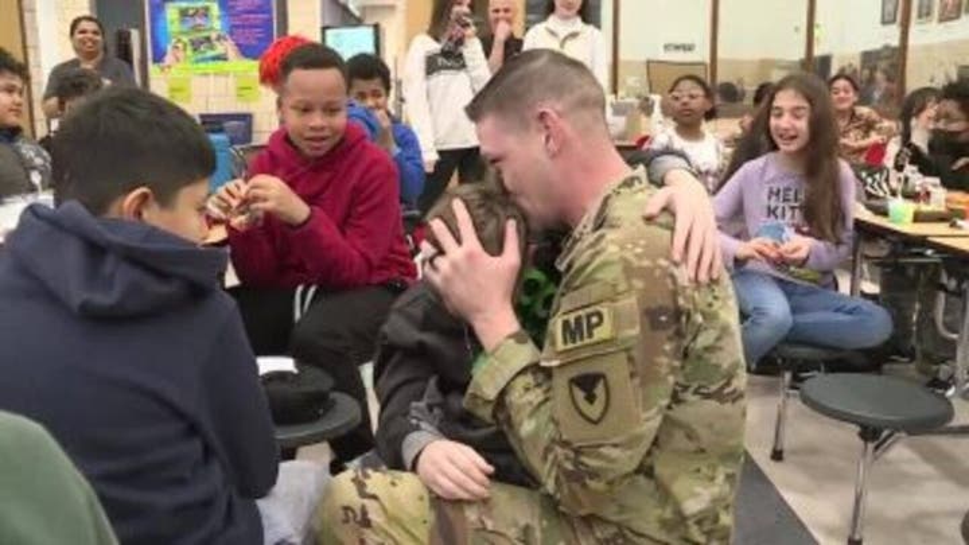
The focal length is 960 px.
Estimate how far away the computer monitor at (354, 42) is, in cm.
585.7
